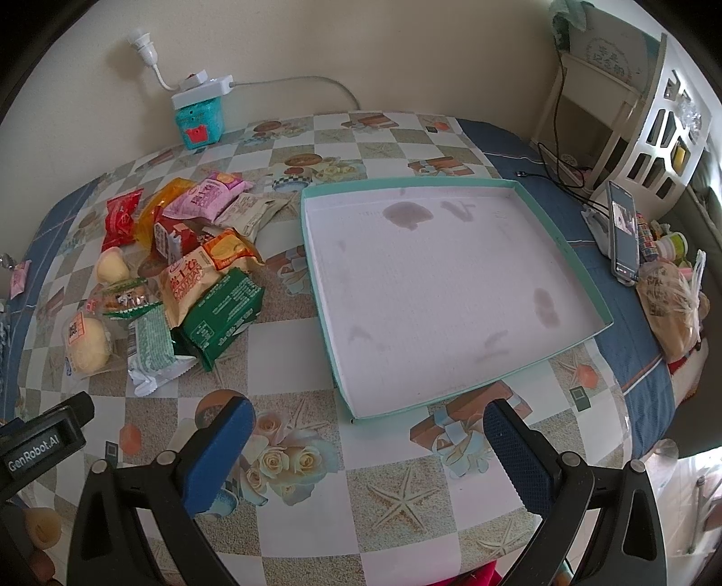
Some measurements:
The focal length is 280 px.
**Question:** What's the z-distance of the dark green packet seen at (223,311) from the camera?
1: 2.0 inches
2: 15.5 inches
3: 4.0 inches
4: 7.9 inches
**Answer:** 4

**Question:** Compute the depth of the empty teal-rimmed tray seen at (563,244) in camera coordinates.
1: 10.6 inches
2: 22.8 inches
**Answer:** 1

**Question:** The point at (280,209) nearer to the lens than the point at (430,433)?
1: Yes
2: No
**Answer:** 2

**Question:** Let me know whether the point at (455,309) is farther from the camera than 18 inches.
1: Yes
2: No
**Answer:** 2

**Question:** The point at (455,309) from the dark green packet seen at (223,311), distance?
1: 5.0 inches
2: 12.1 inches
3: 3.3 inches
4: 7.8 inches
**Answer:** 4

**Question:** What distance is the point at (419,294) from the camera at?
1: 21.1 inches
2: 9.7 inches
3: 45.9 inches
**Answer:** 2

**Question:** What's the difference between how far the point at (233,237) is and how far the point at (260,538) is from the camera?
1: 5.6 inches
2: 3.4 inches
3: 15.1 inches
4: 9.2 inches
**Answer:** 2

